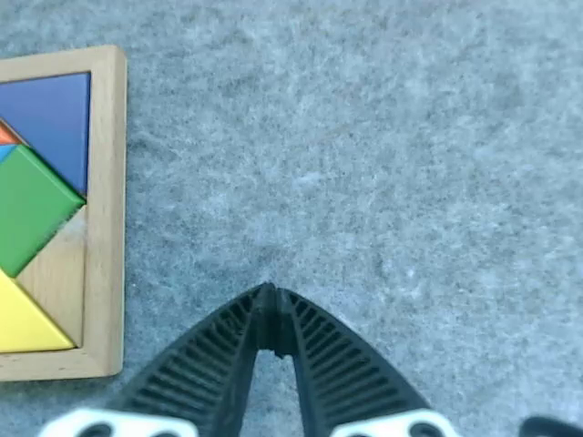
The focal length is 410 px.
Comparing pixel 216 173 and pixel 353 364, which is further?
pixel 216 173

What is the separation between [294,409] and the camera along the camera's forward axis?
13.3cm

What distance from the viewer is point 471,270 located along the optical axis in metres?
0.14

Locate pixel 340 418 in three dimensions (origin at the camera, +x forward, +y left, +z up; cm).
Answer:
(7.7, -0.7, -3.7)

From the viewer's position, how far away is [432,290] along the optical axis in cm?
13.6

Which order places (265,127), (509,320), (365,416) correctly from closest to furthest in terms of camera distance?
(365,416) < (509,320) < (265,127)

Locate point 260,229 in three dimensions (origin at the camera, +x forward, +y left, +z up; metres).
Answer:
(0.145, 0.015, -0.004)

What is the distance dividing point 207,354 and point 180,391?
0.41 inches

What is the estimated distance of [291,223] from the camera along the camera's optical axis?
144 millimetres

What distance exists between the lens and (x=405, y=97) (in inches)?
5.84

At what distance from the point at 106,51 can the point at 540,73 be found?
0.520 ft

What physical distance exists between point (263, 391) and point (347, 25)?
0.444ft

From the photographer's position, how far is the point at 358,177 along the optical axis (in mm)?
145

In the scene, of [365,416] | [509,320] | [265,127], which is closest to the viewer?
[365,416]

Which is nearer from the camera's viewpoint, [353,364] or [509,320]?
[353,364]

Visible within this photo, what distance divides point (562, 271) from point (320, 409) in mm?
98

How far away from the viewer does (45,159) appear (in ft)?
0.49

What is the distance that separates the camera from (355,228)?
0.465 ft

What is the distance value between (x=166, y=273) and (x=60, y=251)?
3.7 centimetres

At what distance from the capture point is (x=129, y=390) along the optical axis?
0.08 meters

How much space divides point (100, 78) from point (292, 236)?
0.306 ft

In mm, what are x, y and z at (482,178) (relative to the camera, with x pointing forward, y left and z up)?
(140, -61, 14)

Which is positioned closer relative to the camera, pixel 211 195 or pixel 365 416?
pixel 365 416
